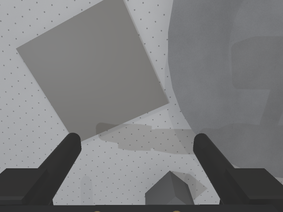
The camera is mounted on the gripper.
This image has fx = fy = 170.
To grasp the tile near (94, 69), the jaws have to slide left.
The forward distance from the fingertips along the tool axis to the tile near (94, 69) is 2.9 cm.
